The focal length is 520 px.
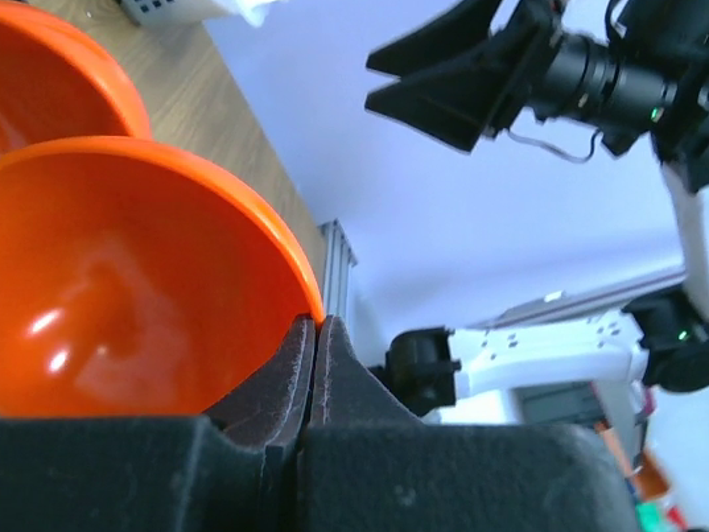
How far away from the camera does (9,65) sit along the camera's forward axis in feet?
0.557

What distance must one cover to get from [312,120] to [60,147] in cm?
63.0

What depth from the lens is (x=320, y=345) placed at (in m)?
0.118

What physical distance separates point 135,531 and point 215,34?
71.7cm

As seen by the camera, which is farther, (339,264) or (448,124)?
(339,264)

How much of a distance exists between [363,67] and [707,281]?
46.3 centimetres

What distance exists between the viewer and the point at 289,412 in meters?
0.080

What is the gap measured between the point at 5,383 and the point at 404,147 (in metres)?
0.657

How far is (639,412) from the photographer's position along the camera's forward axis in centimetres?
82.5

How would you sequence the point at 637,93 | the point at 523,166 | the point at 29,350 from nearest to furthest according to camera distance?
the point at 29,350 → the point at 637,93 → the point at 523,166

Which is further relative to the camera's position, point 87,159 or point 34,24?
point 34,24

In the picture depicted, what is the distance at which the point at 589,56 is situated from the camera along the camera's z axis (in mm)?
345

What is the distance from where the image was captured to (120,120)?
182 mm

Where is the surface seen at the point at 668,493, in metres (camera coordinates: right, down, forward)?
(1.277, 0.923, 2.115)

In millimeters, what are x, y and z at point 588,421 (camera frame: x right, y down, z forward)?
(1030, 687, 2293)

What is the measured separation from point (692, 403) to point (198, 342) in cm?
286.0

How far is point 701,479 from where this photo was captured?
7.365 feet

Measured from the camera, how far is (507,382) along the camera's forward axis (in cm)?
55.1

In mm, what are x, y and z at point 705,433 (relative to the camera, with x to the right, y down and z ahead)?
(1585, 757, 2351)

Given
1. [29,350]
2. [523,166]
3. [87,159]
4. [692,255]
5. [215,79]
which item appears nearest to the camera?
[87,159]

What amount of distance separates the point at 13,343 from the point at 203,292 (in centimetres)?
5.8

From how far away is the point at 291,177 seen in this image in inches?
30.93

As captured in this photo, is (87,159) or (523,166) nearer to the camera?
(87,159)
